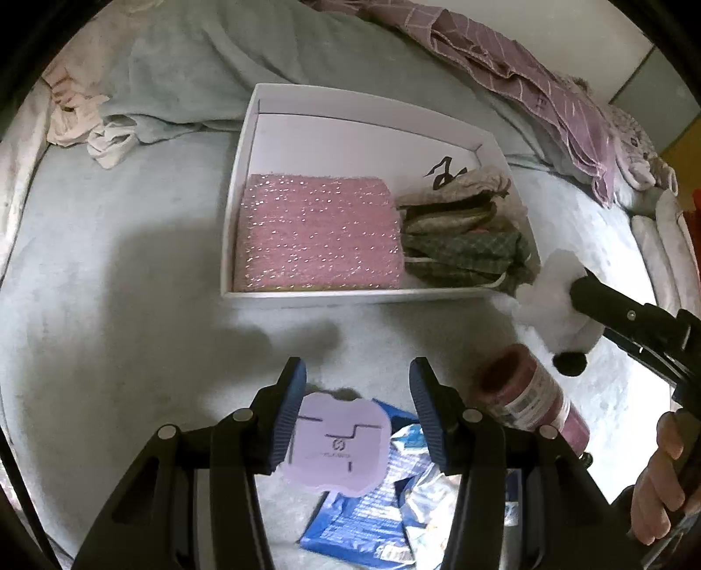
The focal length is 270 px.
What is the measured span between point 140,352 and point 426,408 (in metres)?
0.18

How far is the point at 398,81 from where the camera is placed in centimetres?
20.3

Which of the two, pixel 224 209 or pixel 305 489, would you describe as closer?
pixel 305 489

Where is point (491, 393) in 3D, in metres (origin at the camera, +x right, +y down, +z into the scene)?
(0.097, 0.071, 0.166)

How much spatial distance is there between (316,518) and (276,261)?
6.61 inches

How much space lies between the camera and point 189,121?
0.20 m

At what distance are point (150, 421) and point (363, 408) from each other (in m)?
0.15

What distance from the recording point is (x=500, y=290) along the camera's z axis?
0.558ft

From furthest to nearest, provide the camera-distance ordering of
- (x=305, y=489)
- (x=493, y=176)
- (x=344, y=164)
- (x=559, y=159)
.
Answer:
1. (x=559, y=159)
2. (x=344, y=164)
3. (x=493, y=176)
4. (x=305, y=489)

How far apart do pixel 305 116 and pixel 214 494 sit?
28.2 centimetres

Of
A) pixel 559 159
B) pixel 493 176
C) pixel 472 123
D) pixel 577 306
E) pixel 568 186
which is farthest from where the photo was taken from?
pixel 568 186

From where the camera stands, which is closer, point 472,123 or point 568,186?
point 472,123

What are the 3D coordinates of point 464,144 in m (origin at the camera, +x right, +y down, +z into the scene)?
(0.131, -0.181, 0.270)

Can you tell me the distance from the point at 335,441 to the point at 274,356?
6.6 cm

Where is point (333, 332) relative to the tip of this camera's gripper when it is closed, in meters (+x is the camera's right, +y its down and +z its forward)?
(-0.015, -0.009, 0.049)

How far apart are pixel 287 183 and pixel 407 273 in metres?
0.11

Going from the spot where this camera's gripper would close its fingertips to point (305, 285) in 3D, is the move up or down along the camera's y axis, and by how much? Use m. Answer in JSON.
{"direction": "up", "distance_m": 0.040}

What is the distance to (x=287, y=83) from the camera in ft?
0.62

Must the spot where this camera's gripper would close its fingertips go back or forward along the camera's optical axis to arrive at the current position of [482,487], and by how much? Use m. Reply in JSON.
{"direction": "back", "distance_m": 0.084}

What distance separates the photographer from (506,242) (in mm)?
161

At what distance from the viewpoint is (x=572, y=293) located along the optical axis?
0.10 metres

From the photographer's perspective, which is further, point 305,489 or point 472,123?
point 472,123

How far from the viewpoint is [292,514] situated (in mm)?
130

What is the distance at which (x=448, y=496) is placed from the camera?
0.482ft

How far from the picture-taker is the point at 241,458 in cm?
5.8

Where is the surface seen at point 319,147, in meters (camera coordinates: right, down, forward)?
(-0.033, -0.131, 0.214)

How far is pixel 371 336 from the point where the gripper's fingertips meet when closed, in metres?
0.06
